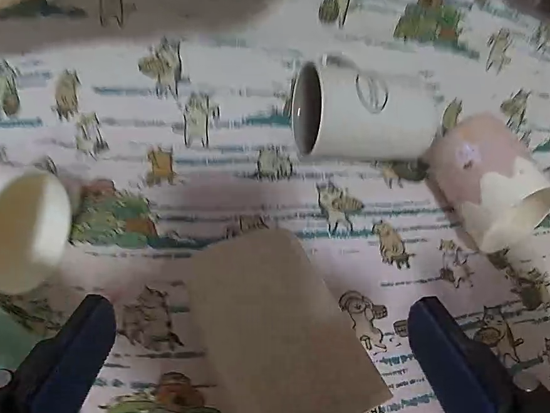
Let's figure out how wide the white mug is.
1: 2.2 cm 2: 7.4 cm 3: 4.1 cm 4: 1.2 cm
Answer: 2
Distance from camera: which is greater, the white mug or the brown paper cup seen at (279, 337)?
1: the white mug 2: the brown paper cup
Answer: 1
Can you measure the white mug seen at (360, 111) to the pink-and-white cup seen at (489, 181)?
1: 11.3 cm 2: 5.4 cm
Answer: 1
